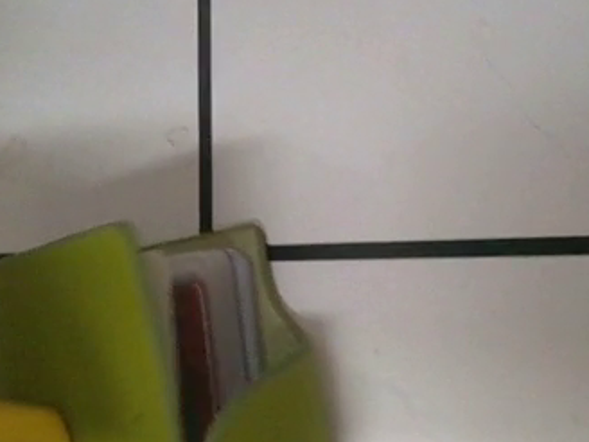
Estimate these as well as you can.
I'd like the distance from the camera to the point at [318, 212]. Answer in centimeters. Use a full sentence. The point at [318, 212] has a depth from the camera of 16.4 centimeters.
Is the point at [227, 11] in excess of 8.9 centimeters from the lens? yes
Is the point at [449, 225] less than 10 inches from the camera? yes
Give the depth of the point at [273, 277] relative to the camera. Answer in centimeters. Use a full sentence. Seen from the camera, the point at [273, 277] lies at a depth of 16.8 centimeters.
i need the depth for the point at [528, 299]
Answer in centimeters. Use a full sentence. Relative to the camera, the point at [528, 299] sits at a depth of 14.2 centimeters.
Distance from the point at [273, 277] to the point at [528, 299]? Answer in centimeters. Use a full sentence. Going straight from the point at [528, 299] to the point at [273, 277] covers 5.9 centimeters.
